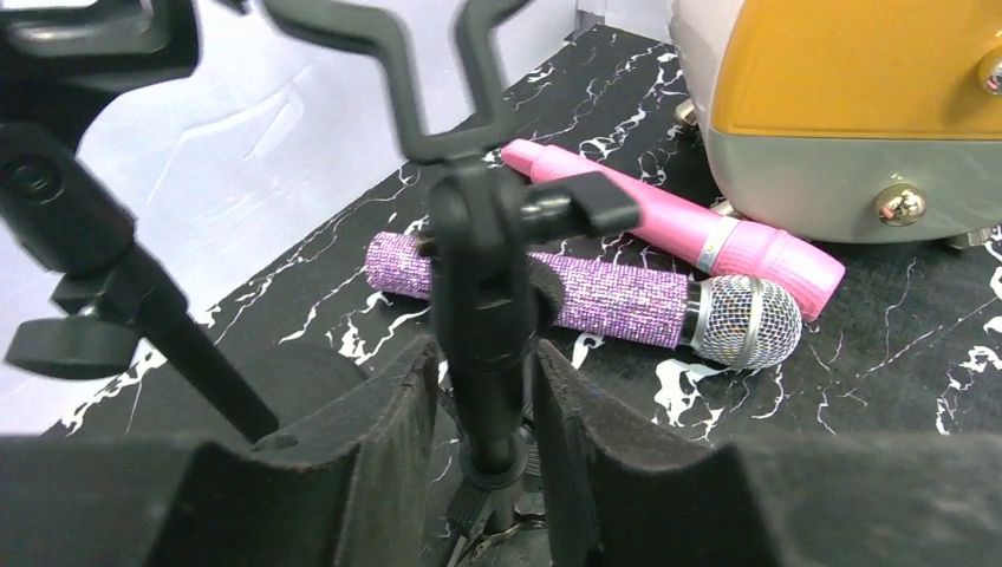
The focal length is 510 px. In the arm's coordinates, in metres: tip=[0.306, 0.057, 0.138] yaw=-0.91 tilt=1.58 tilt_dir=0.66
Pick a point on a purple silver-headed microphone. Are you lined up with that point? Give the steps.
Purple silver-headed microphone: pixel (728, 315)
Going straight down, the gripper lands at: (483, 349)
Error right in the picture: about 0.118 m
Error up in the picture: about 0.070 m
Picture right, in the arm's axes = (cos(yaw), sin(yaw)) = (cos(-0.91), sin(-0.91)) = (0.614, -0.790)
Picture up, in the arm's axes = (-sin(yaw), cos(yaw)) = (0.790, 0.614)
Move = error right * picture right + error up * picture up = 0.118 * (0.614, -0.790) + 0.070 * (0.790, 0.614) = (0.128, -0.050) m
Goal = tip + move = (0.306, 0.057) + (0.128, -0.050) = (0.434, 0.007) m
Length of the move = sqrt(0.128^2 + (-0.050)^2) = 0.137 m
Lined up (within 0.02 m)? 0.137 >= 0.02, so no
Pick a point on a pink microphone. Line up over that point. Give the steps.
Pink microphone: pixel (728, 247)
Going straight down, the gripper lands at: (483, 349)
Error right in the picture: about 0.135 m
Error up in the picture: about 0.123 m
Picture right, in the arm's axes = (cos(yaw), sin(yaw)) = (cos(-0.91), sin(-0.91)) = (0.614, -0.790)
Picture up, in the arm's axes = (-sin(yaw), cos(yaw)) = (0.790, 0.614)
Move = error right * picture right + error up * picture up = 0.135 * (0.614, -0.790) + 0.123 * (0.790, 0.614) = (0.180, -0.031) m
Goal = tip + move = (0.306, 0.057) + (0.180, -0.031) = (0.486, 0.026) m
Length of the move = sqrt(0.180^2 + (-0.031)^2) = 0.183 m
Lined up before moving (within 0.02 m)? 0.183 >= 0.02, so no
